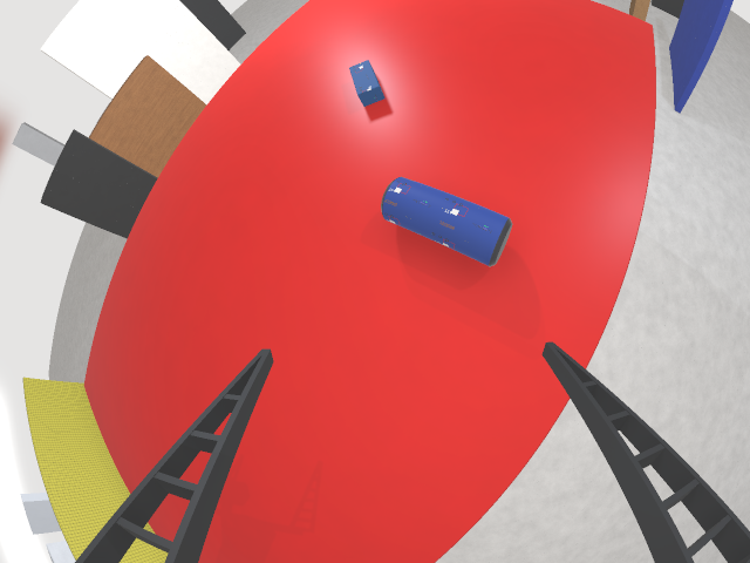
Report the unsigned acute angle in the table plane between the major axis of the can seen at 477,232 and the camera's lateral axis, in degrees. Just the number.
31
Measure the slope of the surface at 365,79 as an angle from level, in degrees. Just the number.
0
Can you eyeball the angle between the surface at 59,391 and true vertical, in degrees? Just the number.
0
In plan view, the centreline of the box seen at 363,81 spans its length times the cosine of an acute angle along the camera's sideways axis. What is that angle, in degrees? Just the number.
78
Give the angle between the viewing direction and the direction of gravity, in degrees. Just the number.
24
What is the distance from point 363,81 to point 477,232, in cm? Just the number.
31.6
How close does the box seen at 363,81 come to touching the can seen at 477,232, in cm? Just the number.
18.4
